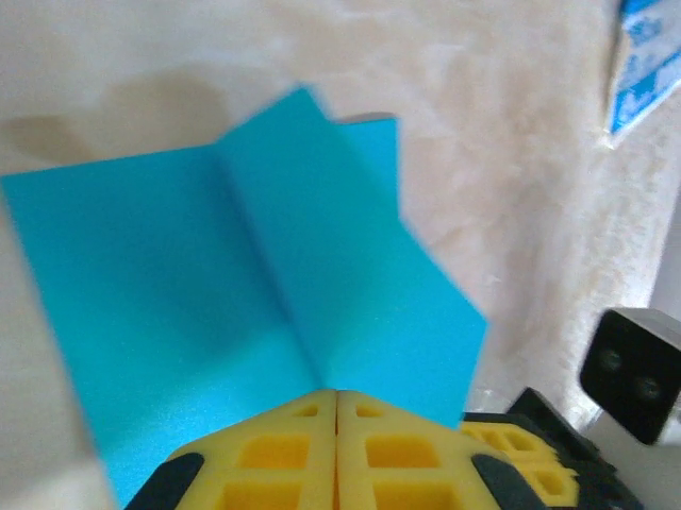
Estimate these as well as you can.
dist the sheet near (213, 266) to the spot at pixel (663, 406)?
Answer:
16.9 centimetres.
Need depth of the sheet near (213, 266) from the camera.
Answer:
9.4 centimetres.
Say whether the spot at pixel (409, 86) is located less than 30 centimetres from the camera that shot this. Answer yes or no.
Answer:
Yes.
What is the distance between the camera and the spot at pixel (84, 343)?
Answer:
8.0 centimetres.
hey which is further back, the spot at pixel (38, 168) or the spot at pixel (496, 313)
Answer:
The spot at pixel (496, 313).
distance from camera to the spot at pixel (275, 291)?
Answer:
10.7 centimetres.
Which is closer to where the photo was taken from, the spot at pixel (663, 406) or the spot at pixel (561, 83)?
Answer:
The spot at pixel (663, 406).
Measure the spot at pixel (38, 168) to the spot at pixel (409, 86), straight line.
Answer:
9.9 centimetres.
